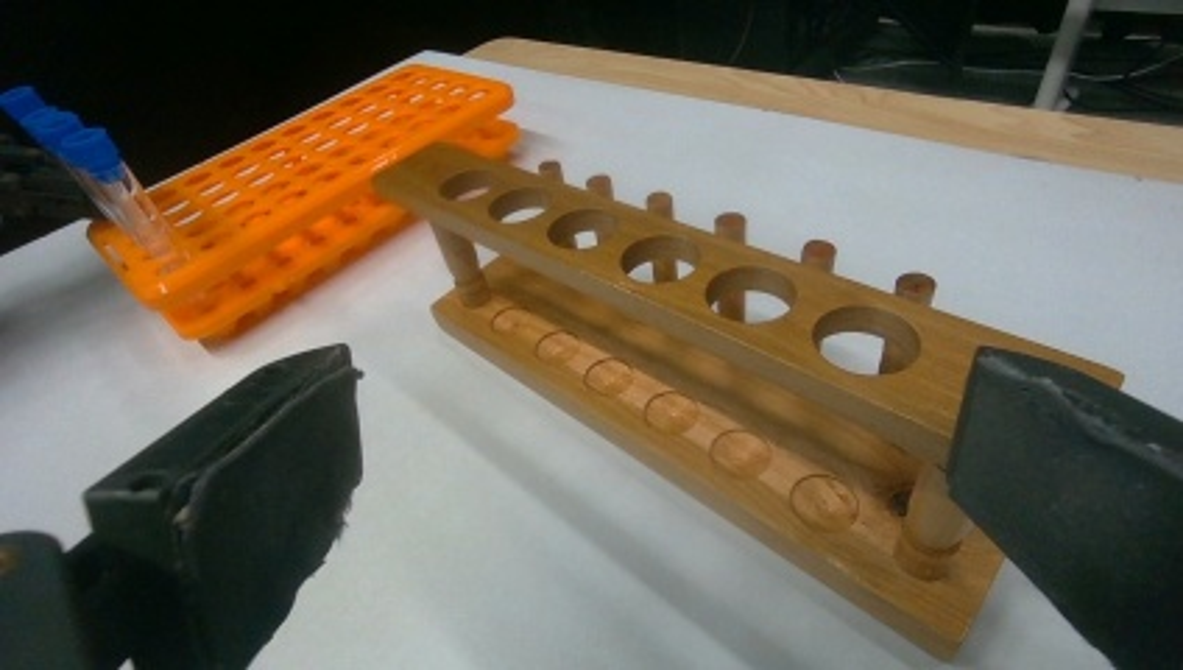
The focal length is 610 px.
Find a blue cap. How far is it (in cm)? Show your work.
Position in the image: (87, 149)
Edges: (73, 166), (113, 146)
Apparent span = √((113 - 73)² + (166 - 146)²) = 45 px
True span ≈ 1.9 cm
Distance = focal length × true span / apparent span = 610 × 1.9 / 45 = 25.8 cm
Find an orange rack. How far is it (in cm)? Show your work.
Position in the image: (272, 210)
Edges: (136, 293), (506, 86)
Apparent span = √((506 - 136)² + (293 - 86)²) = 424 px
True span ≈ 23.8 cm
Distance = focal length × true span / apparent span = 610 × 23.8 / 424 = 34.2 cm
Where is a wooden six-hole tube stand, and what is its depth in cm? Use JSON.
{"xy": [715, 397], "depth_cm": 22.2}
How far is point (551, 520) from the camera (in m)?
0.215
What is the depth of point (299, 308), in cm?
33.7
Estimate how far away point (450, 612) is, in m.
0.197
